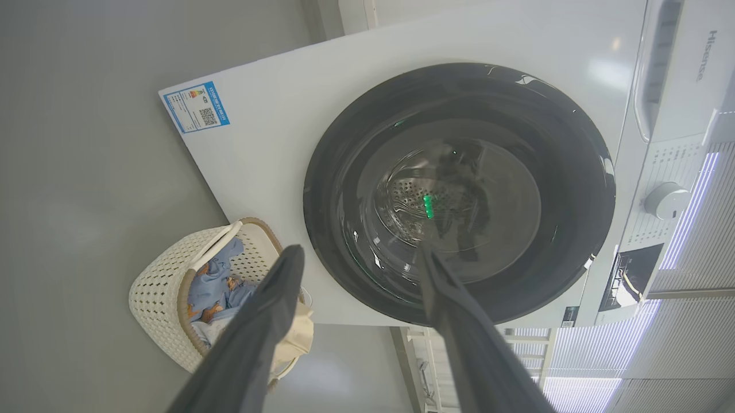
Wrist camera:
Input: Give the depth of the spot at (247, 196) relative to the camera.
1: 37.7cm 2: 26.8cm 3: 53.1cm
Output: 3
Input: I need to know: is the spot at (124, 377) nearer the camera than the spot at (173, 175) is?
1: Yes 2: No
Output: 1
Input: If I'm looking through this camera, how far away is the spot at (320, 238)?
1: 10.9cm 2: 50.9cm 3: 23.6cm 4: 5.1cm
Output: 2
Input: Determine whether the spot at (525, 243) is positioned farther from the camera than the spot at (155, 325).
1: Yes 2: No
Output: 1
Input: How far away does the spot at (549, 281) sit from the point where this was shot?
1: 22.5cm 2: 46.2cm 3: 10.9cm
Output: 2
